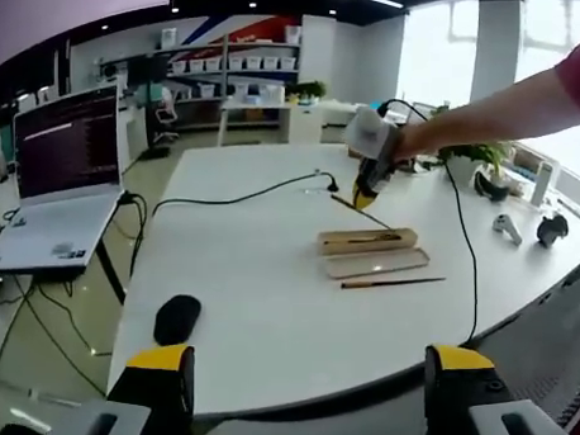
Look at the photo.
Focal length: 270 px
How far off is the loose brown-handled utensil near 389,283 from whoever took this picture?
18.8 inches
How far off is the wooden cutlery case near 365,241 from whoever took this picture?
22.6 inches
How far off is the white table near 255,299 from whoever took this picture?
17.4 inches
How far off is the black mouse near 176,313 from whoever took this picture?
14.5 inches
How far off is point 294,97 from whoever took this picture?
138.0 inches
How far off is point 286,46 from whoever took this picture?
197.4 inches
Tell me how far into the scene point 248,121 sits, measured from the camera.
200.1 inches
